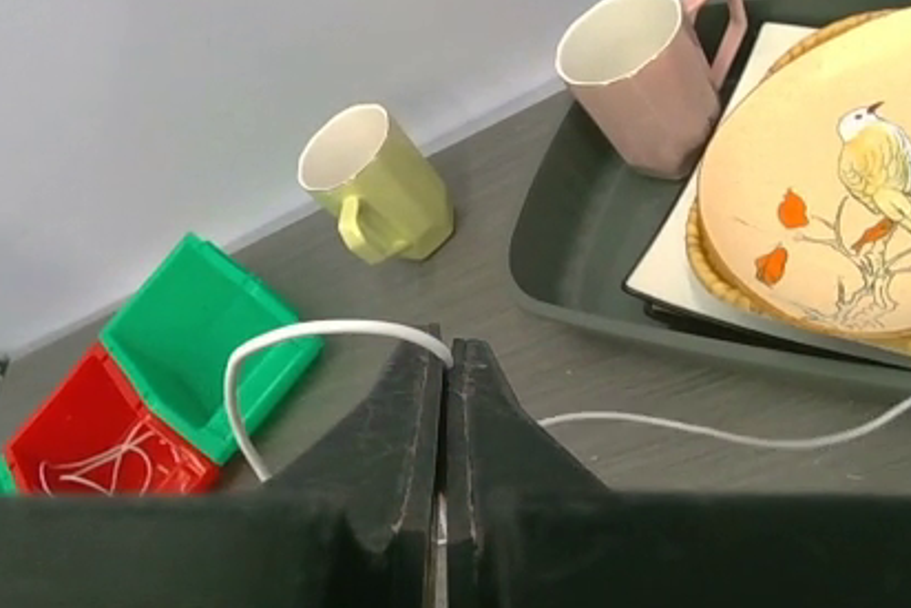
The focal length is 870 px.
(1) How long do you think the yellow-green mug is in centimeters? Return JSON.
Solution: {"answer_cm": 12.6}
